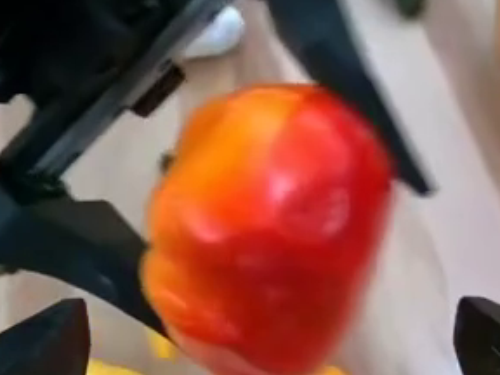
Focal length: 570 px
**To pick up the red-orange pepper at (269, 207), how wide is it across (m)? Just the number.**
0.053

**What is the distance between the camera and the red-orange pepper at (269, 207) (m)? Just the number.**
0.120

**What is the length of the red-orange pepper at (269, 207) at its widest or tallest, whichever is longer (m)? Just the number.**
0.075

